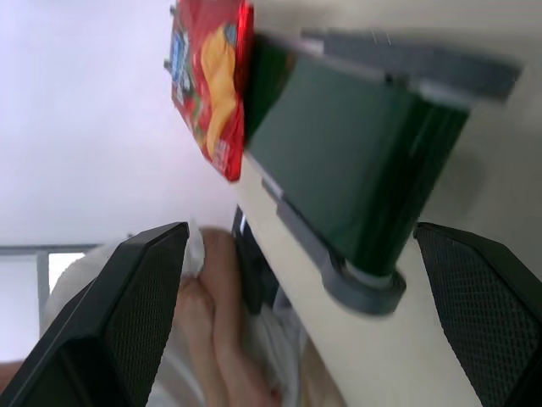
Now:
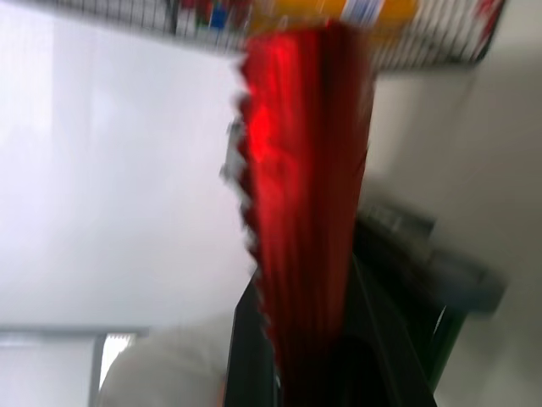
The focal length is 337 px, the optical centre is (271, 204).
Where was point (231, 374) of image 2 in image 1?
on the gripper
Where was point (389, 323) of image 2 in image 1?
on the gripper
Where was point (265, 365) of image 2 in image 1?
on the gripper
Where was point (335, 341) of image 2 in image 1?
on the gripper
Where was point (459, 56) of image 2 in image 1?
out of view
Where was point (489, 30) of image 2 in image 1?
out of view
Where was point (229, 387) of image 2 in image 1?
on the gripper
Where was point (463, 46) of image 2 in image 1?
out of view
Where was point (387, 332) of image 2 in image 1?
on the gripper
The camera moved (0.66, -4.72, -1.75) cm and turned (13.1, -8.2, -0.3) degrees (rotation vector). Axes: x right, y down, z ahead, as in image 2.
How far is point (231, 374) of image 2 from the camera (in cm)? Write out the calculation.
Match in image 1: it moves with the camera, so can't triangulate
Estimated depth ~ 5.8 cm
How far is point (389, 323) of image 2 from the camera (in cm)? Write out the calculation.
Match in image 1: it moves with the camera, so can't triangulate
Estimated depth ~ 6.5 cm
